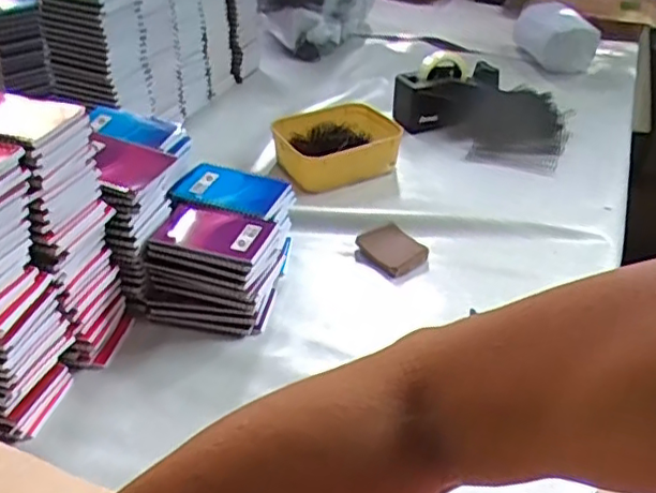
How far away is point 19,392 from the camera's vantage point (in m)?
0.635

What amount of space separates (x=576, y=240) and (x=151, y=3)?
77.8 cm

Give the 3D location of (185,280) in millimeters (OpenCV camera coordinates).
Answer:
(-169, 40, 790)

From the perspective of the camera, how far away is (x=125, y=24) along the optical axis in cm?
110.7

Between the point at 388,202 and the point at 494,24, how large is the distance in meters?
1.034

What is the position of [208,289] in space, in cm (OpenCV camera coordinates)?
(-14.1, 5.1, 78.6)

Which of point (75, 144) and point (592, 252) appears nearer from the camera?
point (75, 144)

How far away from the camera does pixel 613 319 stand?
183 mm

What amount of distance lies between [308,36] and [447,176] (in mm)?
633

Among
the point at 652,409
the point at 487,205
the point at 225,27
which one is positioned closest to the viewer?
the point at 652,409

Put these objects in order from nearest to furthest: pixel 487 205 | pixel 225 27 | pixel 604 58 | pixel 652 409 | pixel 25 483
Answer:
pixel 652 409, pixel 25 483, pixel 487 205, pixel 225 27, pixel 604 58

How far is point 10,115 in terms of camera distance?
0.624 metres

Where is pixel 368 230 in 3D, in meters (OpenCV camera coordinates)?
(0.059, -0.023, 0.970)

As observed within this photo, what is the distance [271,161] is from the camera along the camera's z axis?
1.158 metres

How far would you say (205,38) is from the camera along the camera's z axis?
52.01 inches

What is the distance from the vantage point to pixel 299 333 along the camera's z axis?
0.809 metres

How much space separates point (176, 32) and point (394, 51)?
2.168 feet

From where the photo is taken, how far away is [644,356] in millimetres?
170

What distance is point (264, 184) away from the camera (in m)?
0.890

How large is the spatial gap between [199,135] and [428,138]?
1.477 ft

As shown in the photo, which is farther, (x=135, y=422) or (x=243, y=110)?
(x=243, y=110)

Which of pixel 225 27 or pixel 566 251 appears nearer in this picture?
pixel 566 251

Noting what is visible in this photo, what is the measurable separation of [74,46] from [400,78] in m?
0.572
